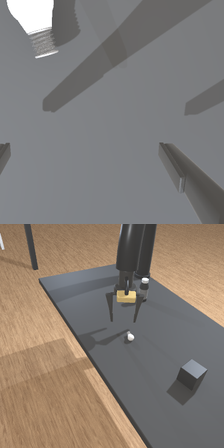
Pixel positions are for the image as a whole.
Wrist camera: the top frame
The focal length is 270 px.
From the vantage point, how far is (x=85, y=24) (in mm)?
159

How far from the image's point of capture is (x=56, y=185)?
0.188 metres

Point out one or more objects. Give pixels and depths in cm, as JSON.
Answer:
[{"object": "bulb", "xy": [33, 11], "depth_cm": 13.4}]

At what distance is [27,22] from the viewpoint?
138 millimetres

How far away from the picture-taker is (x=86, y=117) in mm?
175

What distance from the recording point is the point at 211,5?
16.1 centimetres

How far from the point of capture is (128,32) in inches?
6.39

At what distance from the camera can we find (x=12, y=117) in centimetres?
17.2

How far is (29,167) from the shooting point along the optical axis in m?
0.183

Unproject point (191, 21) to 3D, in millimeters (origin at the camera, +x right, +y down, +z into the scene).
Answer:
(46, -53, 163)
